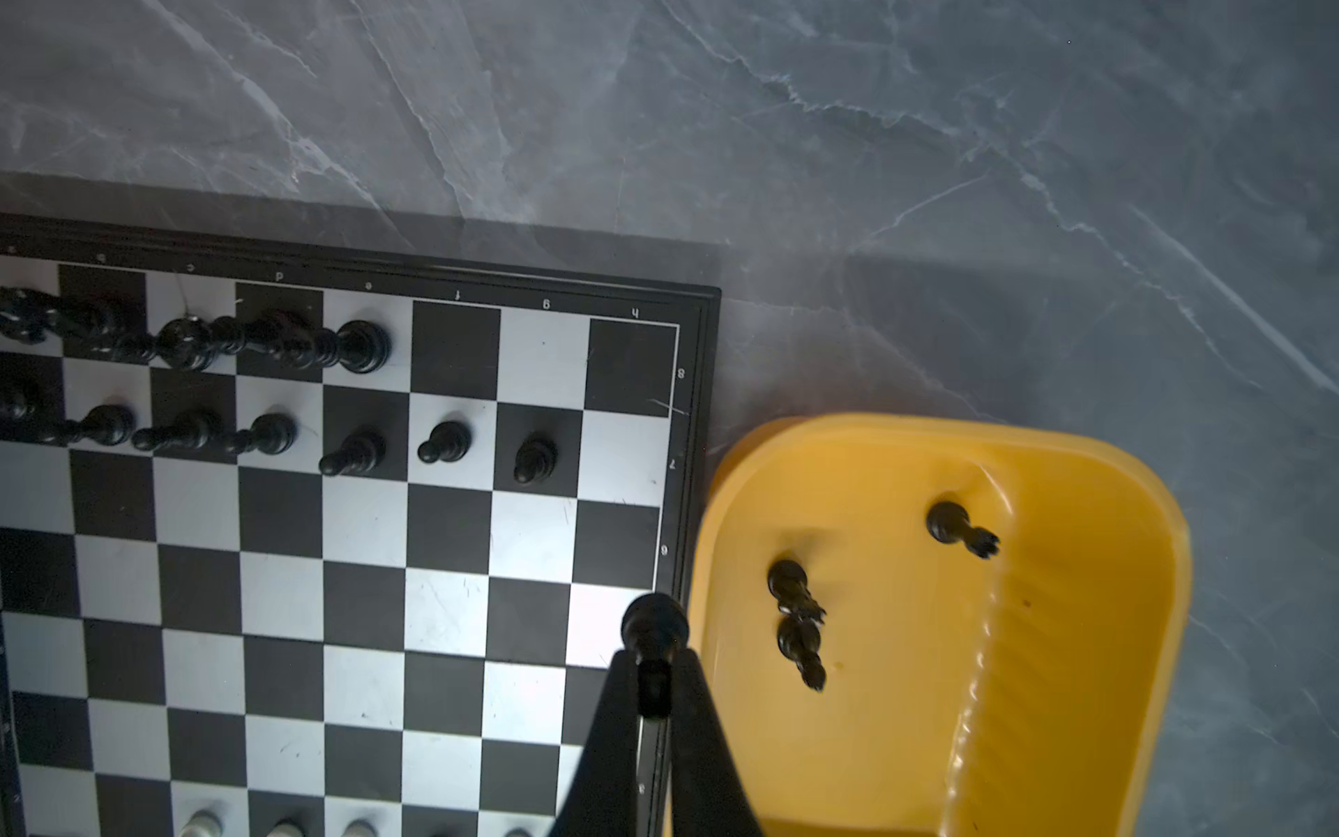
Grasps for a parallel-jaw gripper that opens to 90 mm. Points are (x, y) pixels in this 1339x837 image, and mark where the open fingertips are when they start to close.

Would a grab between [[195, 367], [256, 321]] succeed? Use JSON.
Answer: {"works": false, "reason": "misses"}

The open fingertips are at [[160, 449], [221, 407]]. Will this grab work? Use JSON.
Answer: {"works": true}

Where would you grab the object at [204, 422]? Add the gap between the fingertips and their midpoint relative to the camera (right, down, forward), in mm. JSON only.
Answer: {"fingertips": [[139, 467], [244, 391]], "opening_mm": 55, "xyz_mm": [-185, 10, 189]}

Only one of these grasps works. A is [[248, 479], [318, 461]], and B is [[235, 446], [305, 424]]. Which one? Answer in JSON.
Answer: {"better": "B", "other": "slips"}

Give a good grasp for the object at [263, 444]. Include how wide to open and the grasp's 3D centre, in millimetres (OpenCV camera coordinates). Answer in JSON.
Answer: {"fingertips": [[215, 452], [323, 414]], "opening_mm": 48, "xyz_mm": [-154, 11, 189]}

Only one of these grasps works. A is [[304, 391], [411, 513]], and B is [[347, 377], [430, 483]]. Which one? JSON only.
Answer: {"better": "A", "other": "misses"}

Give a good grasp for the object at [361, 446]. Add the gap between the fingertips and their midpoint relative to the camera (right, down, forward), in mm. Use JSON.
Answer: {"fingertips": [[330, 497], [391, 408]], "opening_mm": 44, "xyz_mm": [-118, 19, 190]}

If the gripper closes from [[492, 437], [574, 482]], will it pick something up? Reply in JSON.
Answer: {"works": true}

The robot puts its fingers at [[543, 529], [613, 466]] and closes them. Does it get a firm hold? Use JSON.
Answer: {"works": false, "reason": "misses"}

